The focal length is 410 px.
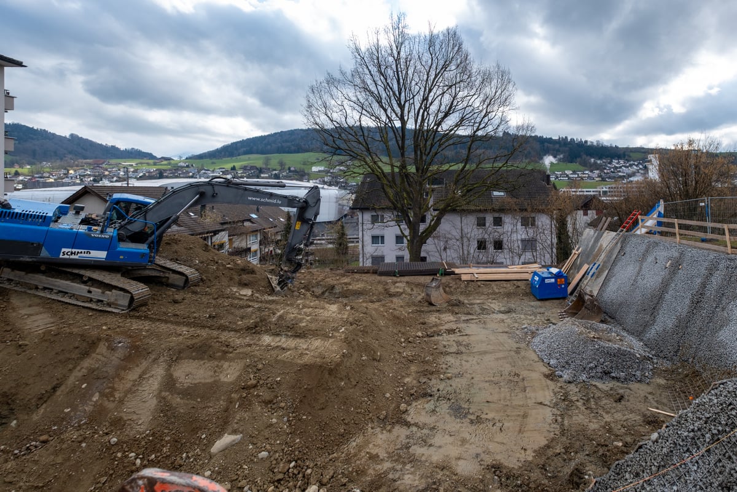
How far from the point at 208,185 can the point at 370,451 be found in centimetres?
748

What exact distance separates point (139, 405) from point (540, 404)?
630 cm

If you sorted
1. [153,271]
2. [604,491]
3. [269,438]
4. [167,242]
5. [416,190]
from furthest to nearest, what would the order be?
[416,190], [167,242], [153,271], [269,438], [604,491]

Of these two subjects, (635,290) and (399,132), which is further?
(399,132)

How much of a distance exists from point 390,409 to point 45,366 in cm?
567

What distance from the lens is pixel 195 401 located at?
6.16m

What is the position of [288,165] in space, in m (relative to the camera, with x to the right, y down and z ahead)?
(-14.68, -14.79, 74.62)

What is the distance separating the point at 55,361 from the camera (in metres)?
6.76

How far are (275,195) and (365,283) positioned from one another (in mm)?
5294

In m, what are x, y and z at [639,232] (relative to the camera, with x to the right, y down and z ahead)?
(8.83, -0.45, 13.27)

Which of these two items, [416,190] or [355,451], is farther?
[416,190]

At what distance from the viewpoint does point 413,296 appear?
1365cm

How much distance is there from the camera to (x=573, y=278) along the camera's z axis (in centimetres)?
1474

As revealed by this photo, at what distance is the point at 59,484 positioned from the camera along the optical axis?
4.97 metres

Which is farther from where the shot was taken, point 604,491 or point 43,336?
point 43,336

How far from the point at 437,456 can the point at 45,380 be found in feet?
20.2

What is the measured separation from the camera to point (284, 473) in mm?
5117

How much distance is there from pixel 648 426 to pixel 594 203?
27.0 metres

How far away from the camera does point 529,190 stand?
3238cm

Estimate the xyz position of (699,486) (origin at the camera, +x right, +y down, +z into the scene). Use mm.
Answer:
(3038, 2199, 3736)

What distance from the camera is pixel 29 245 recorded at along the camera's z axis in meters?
8.39

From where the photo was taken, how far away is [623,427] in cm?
596

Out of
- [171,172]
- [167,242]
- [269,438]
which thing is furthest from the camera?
[171,172]
